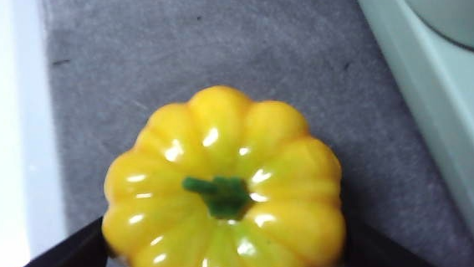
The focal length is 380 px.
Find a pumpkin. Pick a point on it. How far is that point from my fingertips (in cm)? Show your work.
Where the fingertips would meet: at (227, 228), depth ≈ 12.3 cm
Pumpkin: at (226, 206), depth ≈ 10.3 cm
Ahead = object depth − fingertip depth = 10.3 − 12.3 = -2.0 cm
Right of the fingertips ≈ 0.0 cm
Down from the fingertips ≈ -1.1 cm
Distance = √(ahead² + right² + down²) = √((-2.0)² + 0.0² + (-1.1)²) = 2.3 cm
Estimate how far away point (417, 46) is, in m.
0.12
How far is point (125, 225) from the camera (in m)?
0.10
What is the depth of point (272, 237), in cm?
9.9
